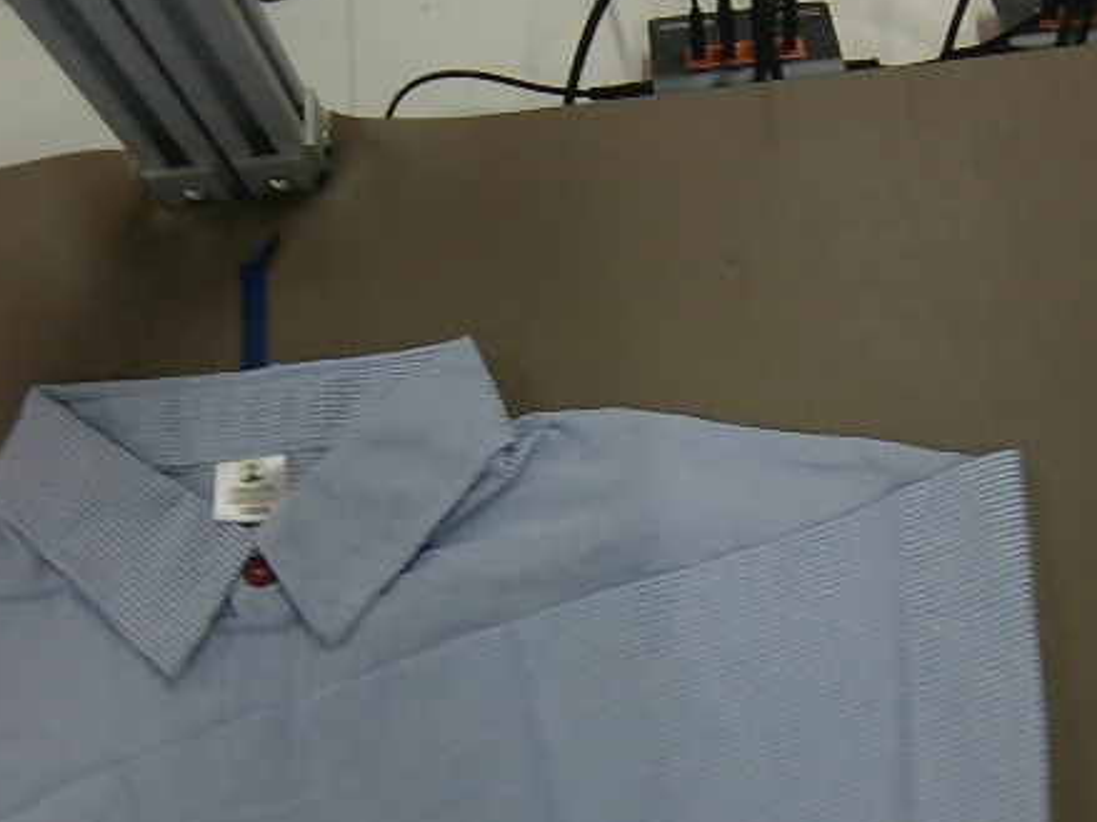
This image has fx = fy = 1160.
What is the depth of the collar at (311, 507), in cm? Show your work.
Physical size: about 16.3 cm
Edge pixels: (27, 538), (469, 490)
Size in pixels = sqrt((469 - 27)^2 + (538 - 490)^2) = 445 px
Depth = focal length * physical size / size in pixels = 1160 * 16.3 / 445 = 42.5 cm
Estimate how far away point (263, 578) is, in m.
0.417
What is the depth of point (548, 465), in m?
0.428
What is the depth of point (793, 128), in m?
0.467
